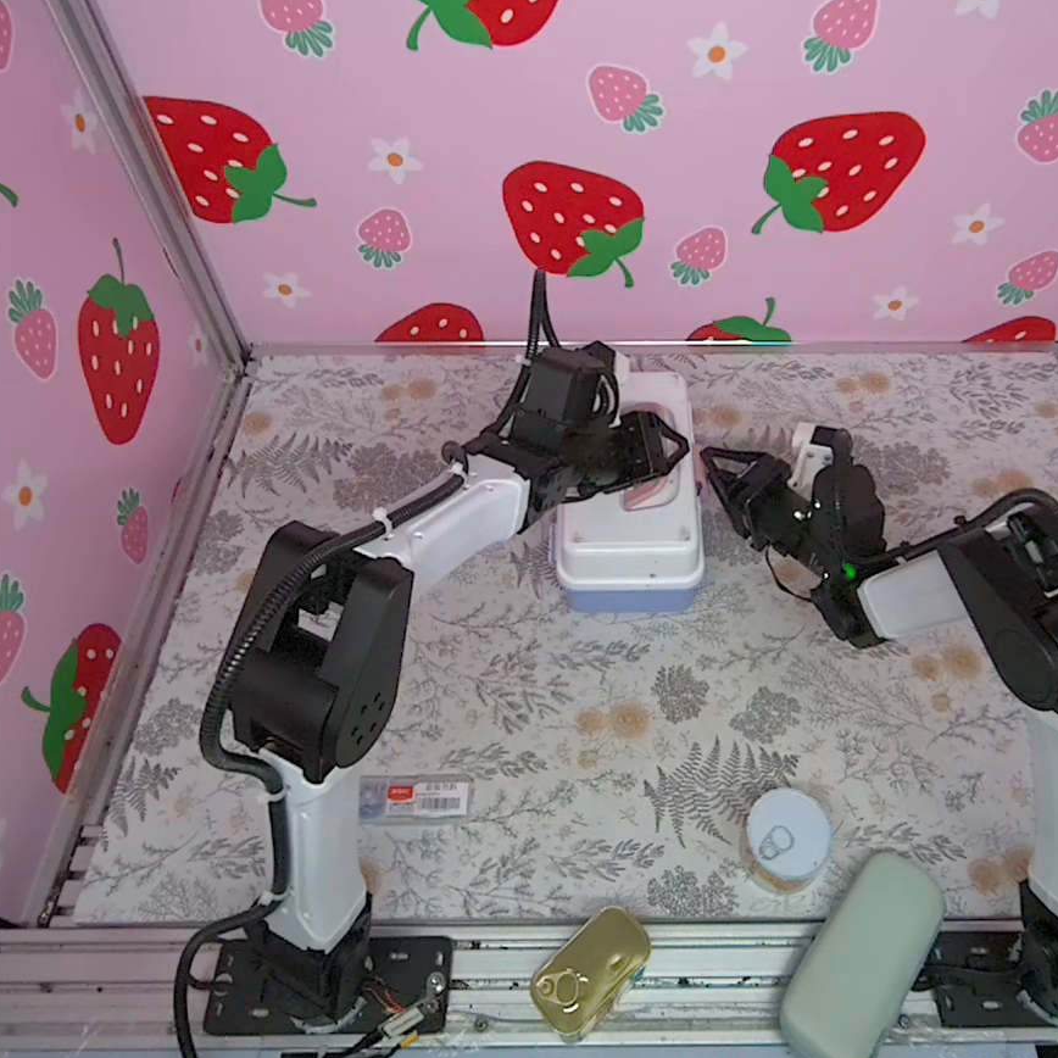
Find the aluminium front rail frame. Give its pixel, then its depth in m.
(57, 1013), 0.751 m
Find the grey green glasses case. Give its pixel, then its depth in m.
(855, 979), 0.730 m
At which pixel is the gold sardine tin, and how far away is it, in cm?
(589, 974), 72.2 cm
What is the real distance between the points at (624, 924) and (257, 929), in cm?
29.1
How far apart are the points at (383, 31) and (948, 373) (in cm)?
82.9
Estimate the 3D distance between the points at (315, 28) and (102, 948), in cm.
90.9
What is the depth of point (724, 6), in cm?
92.1
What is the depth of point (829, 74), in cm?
97.5
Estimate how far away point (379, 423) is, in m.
1.161
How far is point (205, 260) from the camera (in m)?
1.143
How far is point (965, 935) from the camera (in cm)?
77.5
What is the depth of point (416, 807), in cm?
83.6
